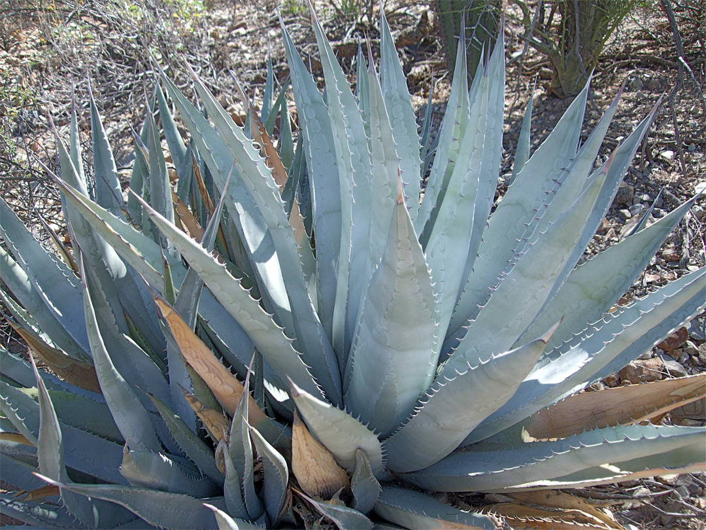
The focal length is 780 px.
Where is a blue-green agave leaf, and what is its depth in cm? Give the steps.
Pixel: (319, 181)
Endpoints: (280, 19), (340, 362)
Apparent span = sqrt((340 - 280)**2 + (362 - 19)**2) = 348 px
True span ~ 51.9 cm
Distance from the camera = focal length * true span / apparent span = 780 * 51.9 / 348 = 116.3 cm
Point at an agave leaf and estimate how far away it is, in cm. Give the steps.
Pixel: (349, 189)
Endpoints: (309, 6), (349, 347)
Apparent span = sqrt((349 - 309)**2 + (347 - 6)**2) = 343 px
True span ~ 48.3 cm
Distance from the camera = focal length * true span / apparent span = 780 * 48.3 / 343 = 109.8 cm
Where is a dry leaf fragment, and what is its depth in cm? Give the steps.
Pixel: (315, 464)
Endpoints: (294, 412), (333, 496)
Apparent span = sqrt((333 - 294)**2 + (496 - 412)**2) = 93 px
True span ~ 11.3 cm
Distance from the camera = focal length * true span / apparent span = 780 * 11.3 / 93 = 94.8 cm
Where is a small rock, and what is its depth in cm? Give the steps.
Pixel: (642, 371)
Endpoints: (618, 376), (663, 366)
Apparent span = sqrt((663 - 618)**2 + (376 - 366)**2) = 46 px
True span ~ 8.5 cm
Distance from the camera = focal length * true span / apparent span = 780 * 8.5 / 46 = 144.1 cm
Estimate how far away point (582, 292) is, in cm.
110.5
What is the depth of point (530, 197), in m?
1.123
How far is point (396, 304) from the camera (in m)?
0.866
